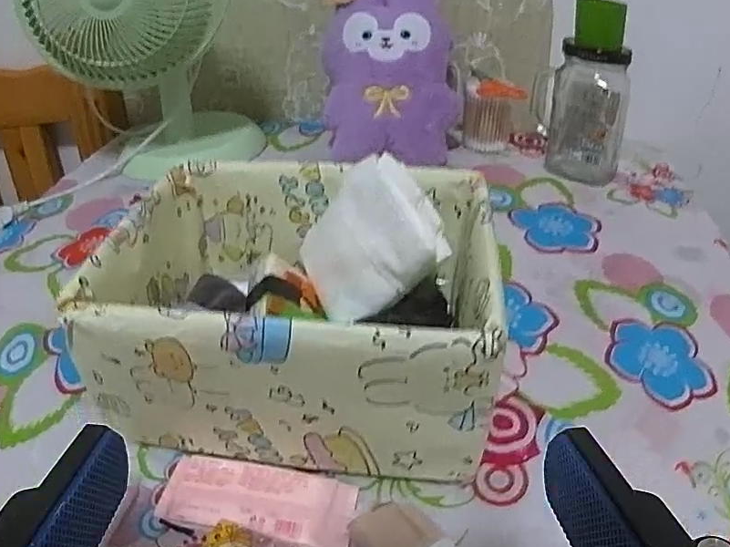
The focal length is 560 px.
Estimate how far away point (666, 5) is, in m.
0.52
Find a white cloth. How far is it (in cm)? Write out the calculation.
Pixel: (376, 241)
Edges: (336, 198), (403, 294)
Span in pixels = sqrt((403 - 336)^2 + (294 - 198)^2) = 117 px
True span ≈ 6.6 cm
Distance = focal length * true span / span in pixels = 560 * 6.6 / 117 = 31.6 cm
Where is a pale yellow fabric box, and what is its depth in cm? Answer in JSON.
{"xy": [382, 401], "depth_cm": 22.6}
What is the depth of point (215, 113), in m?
0.68
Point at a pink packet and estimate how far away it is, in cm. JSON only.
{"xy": [281, 504], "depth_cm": 24.6}
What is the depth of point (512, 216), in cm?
47.9
